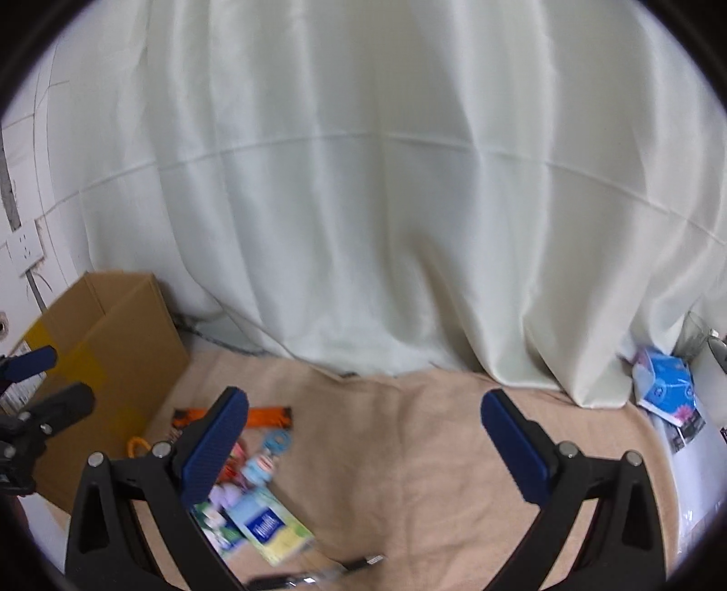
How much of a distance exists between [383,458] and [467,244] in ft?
0.755

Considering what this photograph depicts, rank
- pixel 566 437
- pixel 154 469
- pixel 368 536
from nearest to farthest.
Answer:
pixel 154 469 → pixel 368 536 → pixel 566 437

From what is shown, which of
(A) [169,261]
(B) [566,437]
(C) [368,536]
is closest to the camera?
(C) [368,536]

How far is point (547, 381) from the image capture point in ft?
1.023

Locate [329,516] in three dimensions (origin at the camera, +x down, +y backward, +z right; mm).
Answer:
(200, -213, -34)

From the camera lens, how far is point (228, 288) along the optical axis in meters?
0.324

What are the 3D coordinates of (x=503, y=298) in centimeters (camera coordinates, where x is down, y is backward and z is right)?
(-1.1, -25.8, 14.0)

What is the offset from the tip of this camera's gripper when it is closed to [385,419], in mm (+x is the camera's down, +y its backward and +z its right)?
(94, -180, 22)

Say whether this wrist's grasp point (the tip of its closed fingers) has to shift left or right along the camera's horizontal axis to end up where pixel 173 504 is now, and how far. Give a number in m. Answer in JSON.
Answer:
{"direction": "left", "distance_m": 0.046}

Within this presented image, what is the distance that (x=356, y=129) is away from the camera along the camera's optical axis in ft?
0.784

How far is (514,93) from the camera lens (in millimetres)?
150

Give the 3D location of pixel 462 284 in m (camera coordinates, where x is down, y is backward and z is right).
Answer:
(-0.023, -0.253, 0.093)

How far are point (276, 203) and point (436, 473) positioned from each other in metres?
0.333

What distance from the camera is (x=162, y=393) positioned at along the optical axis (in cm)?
30.9

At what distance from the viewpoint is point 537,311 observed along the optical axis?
294 mm

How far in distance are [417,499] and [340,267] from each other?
0.275 metres

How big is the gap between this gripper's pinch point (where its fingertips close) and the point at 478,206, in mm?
165

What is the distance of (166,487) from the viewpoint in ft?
0.148

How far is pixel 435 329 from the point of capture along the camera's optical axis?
36.9 cm

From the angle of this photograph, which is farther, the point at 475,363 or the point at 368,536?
the point at 475,363

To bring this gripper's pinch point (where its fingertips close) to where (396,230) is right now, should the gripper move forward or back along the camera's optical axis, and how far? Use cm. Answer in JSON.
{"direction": "forward", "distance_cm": 13.7}

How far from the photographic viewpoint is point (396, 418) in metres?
0.309

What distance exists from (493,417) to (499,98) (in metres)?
0.219

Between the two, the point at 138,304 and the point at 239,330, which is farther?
the point at 239,330

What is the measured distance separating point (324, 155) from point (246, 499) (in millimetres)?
349

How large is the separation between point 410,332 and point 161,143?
398mm

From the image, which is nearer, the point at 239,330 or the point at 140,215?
the point at 140,215
